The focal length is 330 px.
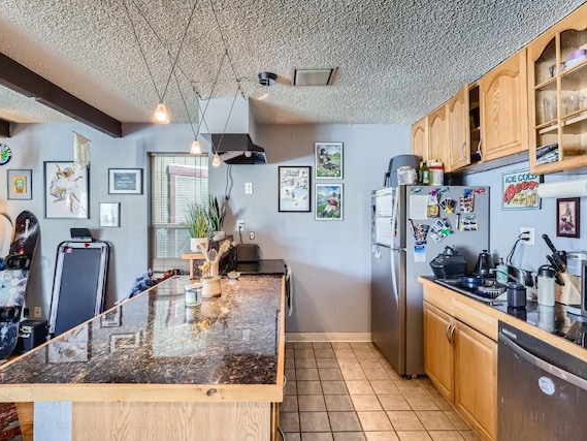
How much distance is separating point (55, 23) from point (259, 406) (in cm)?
209

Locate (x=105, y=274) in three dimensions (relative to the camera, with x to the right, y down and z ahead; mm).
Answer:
(-2012, 575, 3510)

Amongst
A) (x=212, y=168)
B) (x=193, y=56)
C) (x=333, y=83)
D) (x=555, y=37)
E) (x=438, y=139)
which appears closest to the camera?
(x=555, y=37)

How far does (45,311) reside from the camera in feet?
11.7

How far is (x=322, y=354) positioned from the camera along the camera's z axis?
3225 mm

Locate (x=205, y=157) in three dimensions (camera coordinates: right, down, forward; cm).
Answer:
(-98, -70, 367)

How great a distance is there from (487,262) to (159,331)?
2330 mm

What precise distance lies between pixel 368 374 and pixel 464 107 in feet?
7.46

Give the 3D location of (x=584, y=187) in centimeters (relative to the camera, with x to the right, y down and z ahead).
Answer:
(142, -16, 162)

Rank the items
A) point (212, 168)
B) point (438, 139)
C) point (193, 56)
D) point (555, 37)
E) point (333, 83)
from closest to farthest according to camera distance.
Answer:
point (555, 37)
point (193, 56)
point (333, 83)
point (438, 139)
point (212, 168)

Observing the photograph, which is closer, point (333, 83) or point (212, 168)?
point (333, 83)

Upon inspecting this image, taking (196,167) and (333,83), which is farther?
(196,167)

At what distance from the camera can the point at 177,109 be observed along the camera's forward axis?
3120 millimetres

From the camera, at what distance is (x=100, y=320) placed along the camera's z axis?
1.48 m

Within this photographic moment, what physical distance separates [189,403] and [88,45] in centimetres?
206

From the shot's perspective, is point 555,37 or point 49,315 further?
point 49,315

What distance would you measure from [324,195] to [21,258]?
10.4 ft

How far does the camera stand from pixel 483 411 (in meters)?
1.88

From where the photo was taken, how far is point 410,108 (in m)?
3.04

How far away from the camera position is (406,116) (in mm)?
3259

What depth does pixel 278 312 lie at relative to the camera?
5.28 feet

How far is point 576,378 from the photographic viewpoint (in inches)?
47.7

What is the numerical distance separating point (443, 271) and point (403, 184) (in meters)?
0.78
